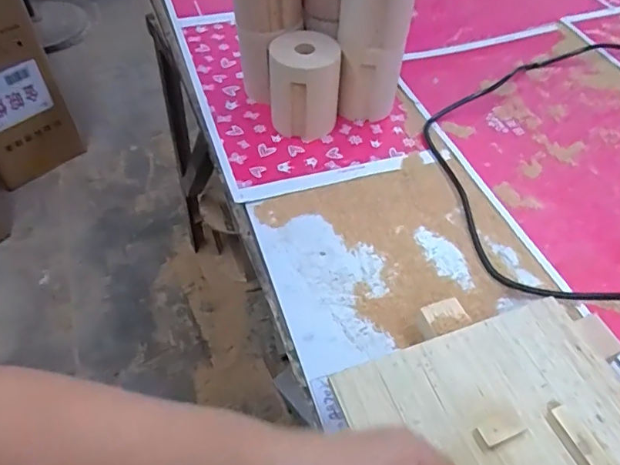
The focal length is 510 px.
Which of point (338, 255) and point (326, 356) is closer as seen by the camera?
point (326, 356)

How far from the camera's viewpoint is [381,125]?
647mm

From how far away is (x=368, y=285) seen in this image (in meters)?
0.486

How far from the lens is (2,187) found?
4.987ft

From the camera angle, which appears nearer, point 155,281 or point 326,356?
point 326,356

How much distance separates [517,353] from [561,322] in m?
0.055

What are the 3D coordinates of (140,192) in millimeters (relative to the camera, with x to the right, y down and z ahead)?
(-501, -120, 1525)

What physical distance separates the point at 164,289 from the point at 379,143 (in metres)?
0.846

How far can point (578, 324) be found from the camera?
432 mm

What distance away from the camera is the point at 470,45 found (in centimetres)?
77.8

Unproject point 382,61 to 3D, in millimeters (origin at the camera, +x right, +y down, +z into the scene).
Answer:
(84, -197, 589)

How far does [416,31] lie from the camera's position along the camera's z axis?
82.7 centimetres

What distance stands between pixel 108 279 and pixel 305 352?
0.982m

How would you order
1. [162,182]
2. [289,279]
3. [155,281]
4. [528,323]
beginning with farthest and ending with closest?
[162,182], [155,281], [289,279], [528,323]

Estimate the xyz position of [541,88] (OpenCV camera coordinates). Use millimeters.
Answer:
(321, -199, 705)

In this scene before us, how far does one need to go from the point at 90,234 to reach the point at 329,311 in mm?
1170

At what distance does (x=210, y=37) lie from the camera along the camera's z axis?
0.780 meters

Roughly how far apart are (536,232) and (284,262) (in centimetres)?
26.5

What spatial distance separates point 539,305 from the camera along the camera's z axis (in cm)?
44.1

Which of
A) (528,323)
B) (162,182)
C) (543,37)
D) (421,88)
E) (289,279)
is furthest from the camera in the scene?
(162,182)

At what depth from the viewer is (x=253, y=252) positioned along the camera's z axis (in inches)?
22.13

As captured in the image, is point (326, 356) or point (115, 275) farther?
point (115, 275)

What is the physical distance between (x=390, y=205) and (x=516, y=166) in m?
0.168
